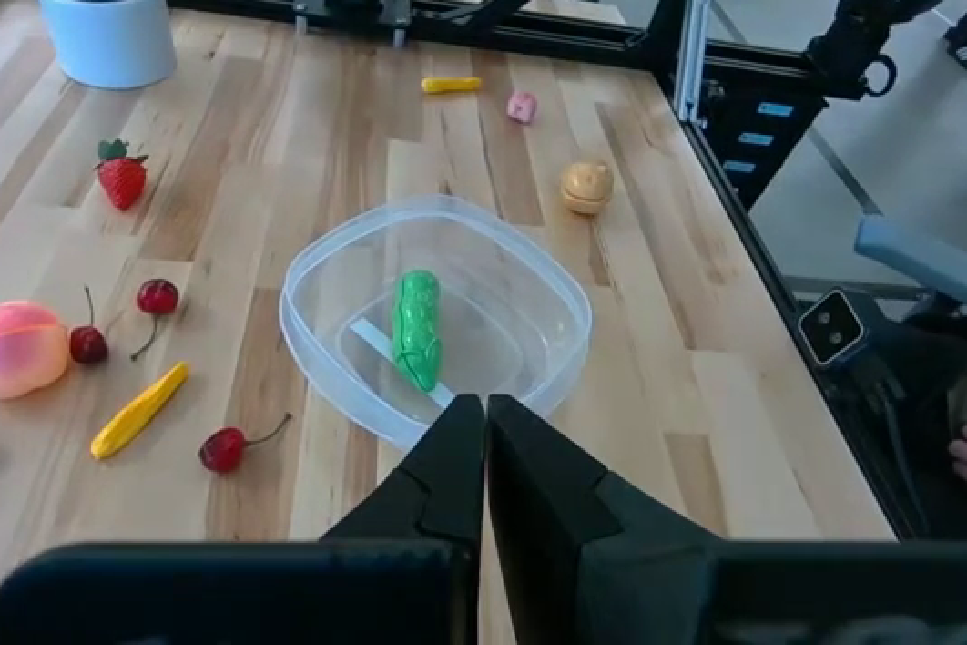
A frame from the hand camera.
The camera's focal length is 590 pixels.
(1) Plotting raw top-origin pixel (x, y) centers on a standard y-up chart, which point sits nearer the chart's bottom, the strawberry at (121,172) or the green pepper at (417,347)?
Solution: the strawberry
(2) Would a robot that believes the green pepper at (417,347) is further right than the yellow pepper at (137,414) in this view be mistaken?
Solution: no
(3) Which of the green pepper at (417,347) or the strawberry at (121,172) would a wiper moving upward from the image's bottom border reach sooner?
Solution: the green pepper
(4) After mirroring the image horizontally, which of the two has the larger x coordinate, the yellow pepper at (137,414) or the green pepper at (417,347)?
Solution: the yellow pepper
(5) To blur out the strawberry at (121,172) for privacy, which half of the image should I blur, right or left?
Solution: left
